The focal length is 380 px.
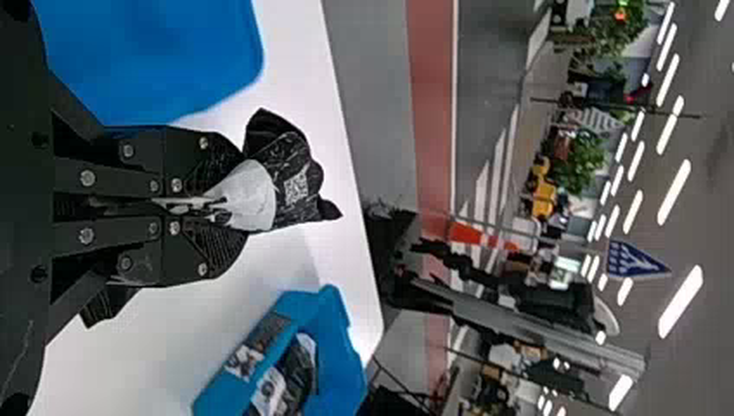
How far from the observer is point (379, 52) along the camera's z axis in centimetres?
212.6

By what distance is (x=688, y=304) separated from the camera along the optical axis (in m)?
4.482

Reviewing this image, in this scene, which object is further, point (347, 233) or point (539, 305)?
point (539, 305)

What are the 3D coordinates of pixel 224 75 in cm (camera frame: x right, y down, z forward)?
(-11.5, -10.5, 29.9)

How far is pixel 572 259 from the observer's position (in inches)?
385.06

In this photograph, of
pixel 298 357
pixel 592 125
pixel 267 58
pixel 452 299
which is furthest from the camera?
pixel 592 125

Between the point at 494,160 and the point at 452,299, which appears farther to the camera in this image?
the point at 494,160

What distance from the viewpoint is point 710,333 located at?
3854 mm

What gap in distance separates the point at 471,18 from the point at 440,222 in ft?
6.447

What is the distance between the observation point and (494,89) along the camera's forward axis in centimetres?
474.6

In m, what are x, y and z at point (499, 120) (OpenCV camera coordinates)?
(1.914, -1.249, 5.424)

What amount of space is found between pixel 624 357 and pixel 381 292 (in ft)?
3.748

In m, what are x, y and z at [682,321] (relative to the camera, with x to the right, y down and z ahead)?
(3.829, 1.397, 4.504)

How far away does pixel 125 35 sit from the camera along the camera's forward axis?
28.5cm

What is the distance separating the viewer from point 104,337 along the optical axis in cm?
33.3

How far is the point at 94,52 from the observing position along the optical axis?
0.270 meters

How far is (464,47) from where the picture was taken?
338.1cm

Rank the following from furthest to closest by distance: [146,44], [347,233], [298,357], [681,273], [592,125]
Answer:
[592,125]
[681,273]
[347,233]
[298,357]
[146,44]

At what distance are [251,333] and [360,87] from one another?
1756 millimetres

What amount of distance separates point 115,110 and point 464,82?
368.2 cm

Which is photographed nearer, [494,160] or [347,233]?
[347,233]

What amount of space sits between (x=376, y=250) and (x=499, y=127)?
420.0cm

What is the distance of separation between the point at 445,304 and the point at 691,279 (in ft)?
14.321
